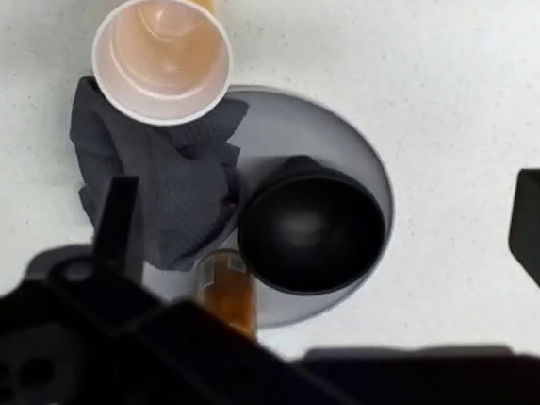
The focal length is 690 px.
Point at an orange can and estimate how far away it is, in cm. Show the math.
Position in the image: (225, 290)
Edges: (199, 295), (255, 295)
Size in the image = 255 - 199 = 56 px
Physical size: about 5.0 cm
Distance = focal length * physical size / size in the image = 690 * 5.0 / 56 = 61.6 cm
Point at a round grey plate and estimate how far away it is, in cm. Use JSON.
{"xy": [319, 131], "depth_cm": 59.6}
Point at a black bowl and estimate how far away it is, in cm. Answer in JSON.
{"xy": [312, 233], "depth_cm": 60.2}
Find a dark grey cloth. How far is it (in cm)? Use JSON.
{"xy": [163, 188], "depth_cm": 52.4}
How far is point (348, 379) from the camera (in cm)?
8.9
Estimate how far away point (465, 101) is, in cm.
58.1
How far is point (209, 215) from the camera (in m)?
0.57
